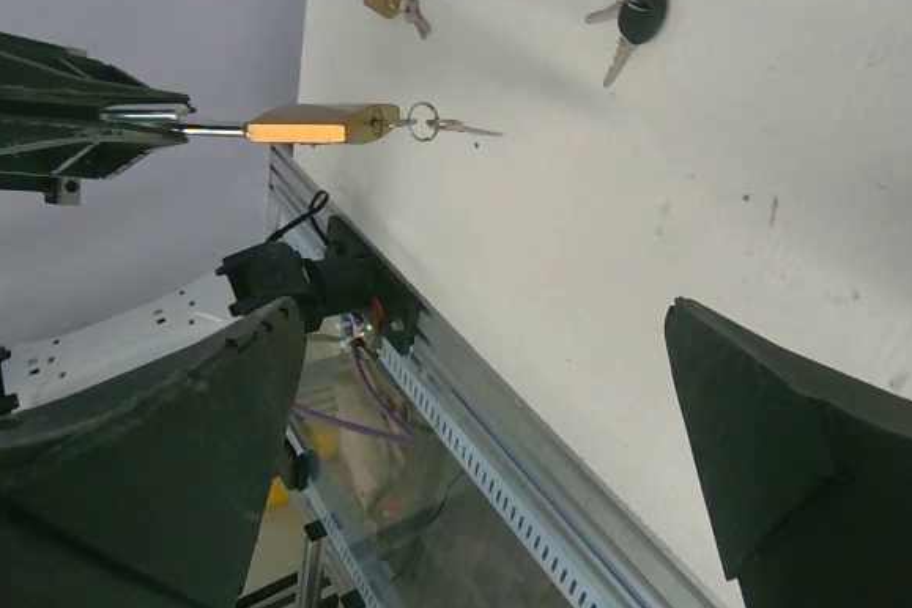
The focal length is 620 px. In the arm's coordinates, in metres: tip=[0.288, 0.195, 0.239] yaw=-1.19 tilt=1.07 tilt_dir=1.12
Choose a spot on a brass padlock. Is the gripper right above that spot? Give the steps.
Brass padlock: pixel (314, 123)
Going straight down, the gripper lands at: (853, 223)
Error right in the image: about -0.151 m
Error up in the image: about 0.046 m
Image right, in the arm's axes = (cos(yaw), sin(yaw)) = (cos(-1.19), sin(-1.19)) = (0.372, -0.928)
Image up, in the arm's axes = (-sin(yaw), cos(yaw)) = (0.928, 0.372)
Move = error right * image right + error up * image up = -0.151 * (0.372, -0.928) + 0.046 * (0.928, 0.372) = (-0.013, 0.157) m
Target = tip + move = (0.288, 0.195) + (-0.013, 0.157) = (0.275, 0.352) m
Distance to move = sqrt((-0.013)^2 + 0.157^2) = 0.158 m
Lined up (within 0.02 m)? 0.158 >= 0.02, so no
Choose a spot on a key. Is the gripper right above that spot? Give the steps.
Key: pixel (456, 128)
Going straight down, the gripper lands at: (853, 223)
Error right in the image: about -0.319 m
Error up in the image: about 0.044 m
Image right, in the arm's axes = (cos(yaw), sin(yaw)) = (cos(-1.19), sin(-1.19)) = (0.372, -0.928)
Image up, in the arm's axes = (-sin(yaw), cos(yaw)) = (0.928, 0.372)
Move = error right * image right + error up * image up = -0.319 * (0.372, -0.928) + 0.044 * (0.928, 0.372) = (-0.078, 0.312) m
Target = tip + move = (0.288, 0.195) + (-0.078, 0.312) = (0.210, 0.507) m
Distance to move = sqrt((-0.078)^2 + 0.312^2) = 0.322 m
Lined up (within 0.02 m)? 0.322 >= 0.02, so no
